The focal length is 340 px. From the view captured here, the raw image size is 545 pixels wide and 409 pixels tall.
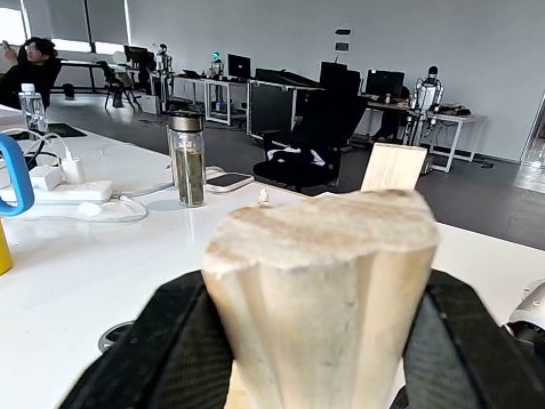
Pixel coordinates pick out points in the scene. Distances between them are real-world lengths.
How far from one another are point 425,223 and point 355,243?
17 mm

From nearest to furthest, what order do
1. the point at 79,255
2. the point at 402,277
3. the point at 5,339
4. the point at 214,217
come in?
the point at 402,277 → the point at 5,339 → the point at 79,255 → the point at 214,217

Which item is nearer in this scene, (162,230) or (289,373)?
(289,373)

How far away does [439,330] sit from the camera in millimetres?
59

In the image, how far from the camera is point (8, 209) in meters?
0.470

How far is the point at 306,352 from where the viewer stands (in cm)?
7.1

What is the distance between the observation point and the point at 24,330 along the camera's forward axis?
0.390 metres

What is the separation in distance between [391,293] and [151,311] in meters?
0.047

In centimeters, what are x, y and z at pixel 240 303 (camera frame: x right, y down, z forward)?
(-0.7, 2.0, 7.0)

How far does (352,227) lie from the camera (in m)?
0.071

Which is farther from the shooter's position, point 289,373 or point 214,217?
point 214,217

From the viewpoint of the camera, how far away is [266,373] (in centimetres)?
7.8

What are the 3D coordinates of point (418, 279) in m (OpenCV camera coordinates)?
(0.029, 0.015, 0.066)

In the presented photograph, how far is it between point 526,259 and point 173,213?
68.1 centimetres

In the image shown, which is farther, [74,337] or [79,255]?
[79,255]

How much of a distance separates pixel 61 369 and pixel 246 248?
36.2 centimetres

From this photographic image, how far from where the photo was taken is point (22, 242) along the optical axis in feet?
1.916

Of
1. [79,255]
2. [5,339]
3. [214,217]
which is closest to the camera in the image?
[5,339]

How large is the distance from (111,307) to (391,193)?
0.431 meters

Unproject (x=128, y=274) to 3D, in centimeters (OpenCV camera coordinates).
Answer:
(-19.9, 10.0, 50.2)

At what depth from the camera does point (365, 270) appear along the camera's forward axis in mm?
63

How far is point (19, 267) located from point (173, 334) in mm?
560

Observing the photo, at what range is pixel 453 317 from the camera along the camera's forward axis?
0.194 feet
